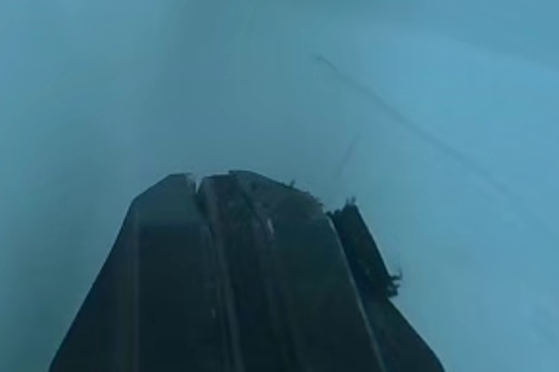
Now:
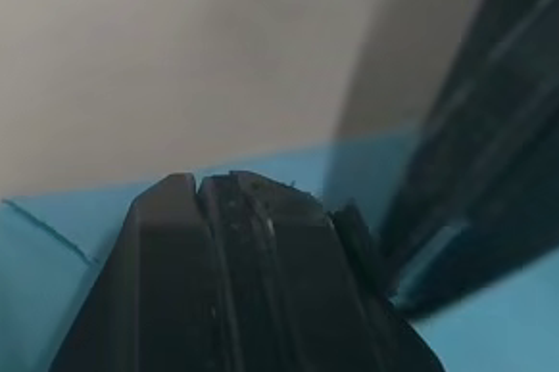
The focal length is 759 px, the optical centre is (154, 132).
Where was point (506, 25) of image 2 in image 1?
moved
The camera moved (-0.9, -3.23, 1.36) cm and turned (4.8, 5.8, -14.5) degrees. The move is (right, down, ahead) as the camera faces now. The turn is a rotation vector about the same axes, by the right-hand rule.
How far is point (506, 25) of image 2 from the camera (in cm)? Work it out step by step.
Match in image 1: it moved, so can't triangulate
Depth by eye ~ 7.6 cm
